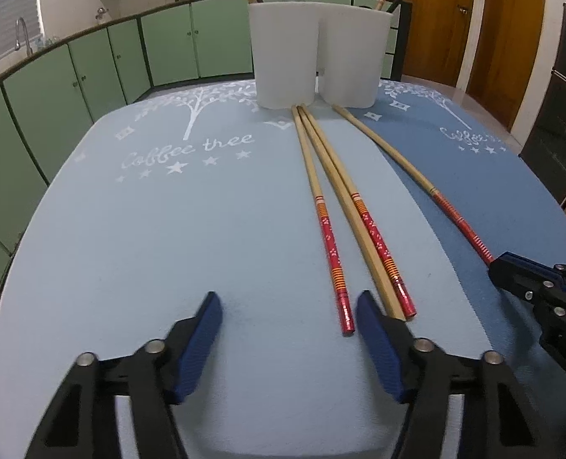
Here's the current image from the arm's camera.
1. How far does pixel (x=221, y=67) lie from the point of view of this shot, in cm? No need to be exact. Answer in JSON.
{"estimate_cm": 171}
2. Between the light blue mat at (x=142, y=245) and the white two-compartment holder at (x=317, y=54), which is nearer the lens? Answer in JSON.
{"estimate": "light blue mat"}
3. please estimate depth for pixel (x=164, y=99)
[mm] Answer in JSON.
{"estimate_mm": 304}
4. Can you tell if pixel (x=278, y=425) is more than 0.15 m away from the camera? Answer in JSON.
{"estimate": false}
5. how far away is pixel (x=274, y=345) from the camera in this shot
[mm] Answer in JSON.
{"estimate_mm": 109}
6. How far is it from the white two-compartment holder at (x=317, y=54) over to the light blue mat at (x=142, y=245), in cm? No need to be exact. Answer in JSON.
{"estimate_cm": 24}
